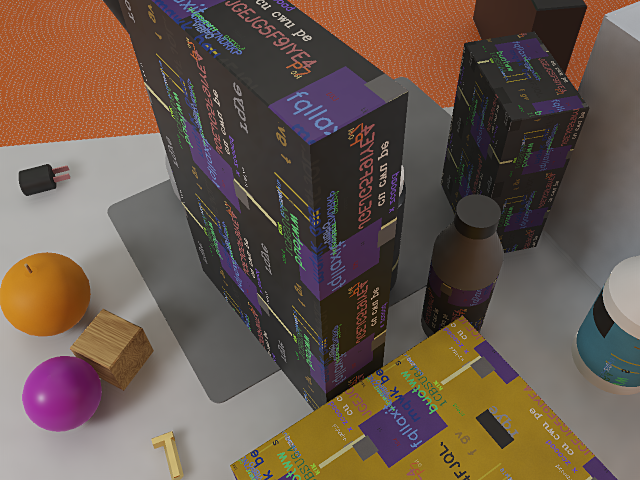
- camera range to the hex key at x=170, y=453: 19.1 inches
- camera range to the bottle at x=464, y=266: 17.8 inches
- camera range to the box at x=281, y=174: 11.8 inches
